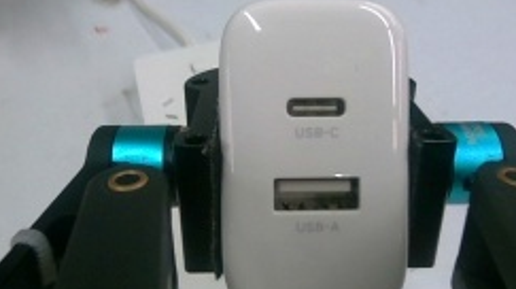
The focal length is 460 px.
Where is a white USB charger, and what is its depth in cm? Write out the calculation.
Position in the image: (315, 158)
Edge pixels: (224, 158), (406, 158)
Size in the image = 406 - 224 = 182 px
True size ≈ 3.5 cm
Distance from the camera = focal length * true size / size in the image = 460 * 3.5 / 182 = 8.8 cm
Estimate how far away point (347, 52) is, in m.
0.09
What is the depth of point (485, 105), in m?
0.32
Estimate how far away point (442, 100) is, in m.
0.32
